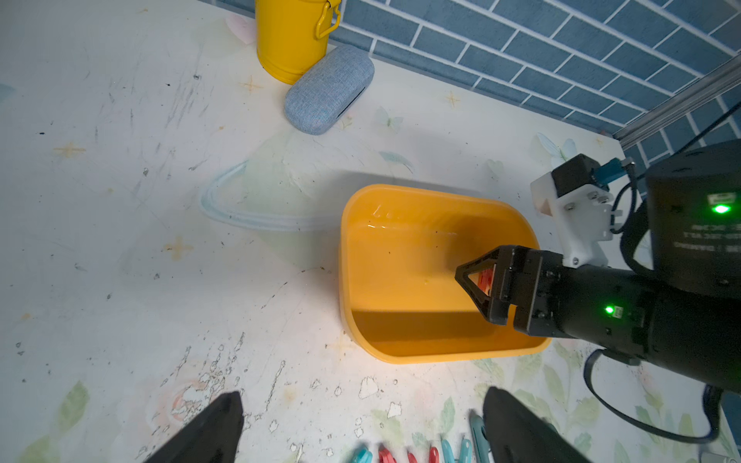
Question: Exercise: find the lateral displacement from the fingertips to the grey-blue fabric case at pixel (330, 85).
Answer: left 4.1 centimetres

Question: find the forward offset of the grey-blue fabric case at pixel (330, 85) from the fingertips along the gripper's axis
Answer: about 31.5 centimetres

